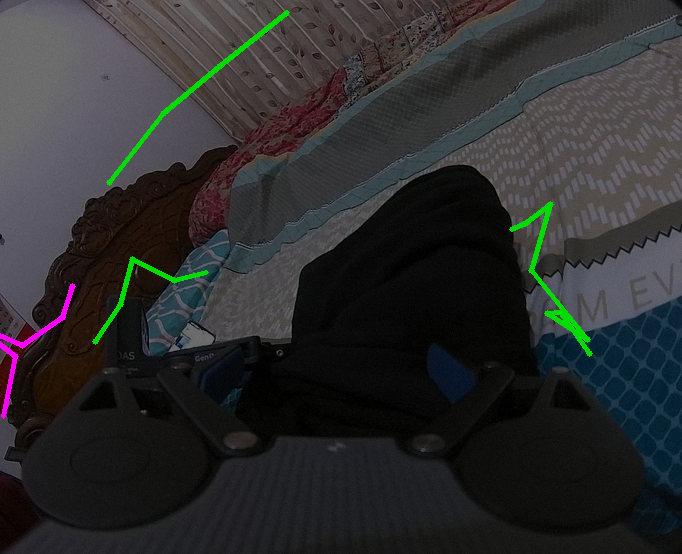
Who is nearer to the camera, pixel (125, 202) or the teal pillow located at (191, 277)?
the teal pillow located at (191, 277)

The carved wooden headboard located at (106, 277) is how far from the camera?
about 0.977 meters

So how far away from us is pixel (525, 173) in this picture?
about 0.255 meters

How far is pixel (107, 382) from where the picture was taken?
about 0.069 meters

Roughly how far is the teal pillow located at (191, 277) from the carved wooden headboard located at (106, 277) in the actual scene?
about 0.423 meters

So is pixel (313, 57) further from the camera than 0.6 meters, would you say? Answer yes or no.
yes

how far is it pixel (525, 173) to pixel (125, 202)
about 1.363 meters

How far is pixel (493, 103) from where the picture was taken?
about 0.418 meters

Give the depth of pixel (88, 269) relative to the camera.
about 0.927 meters

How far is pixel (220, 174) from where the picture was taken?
about 1.212 meters

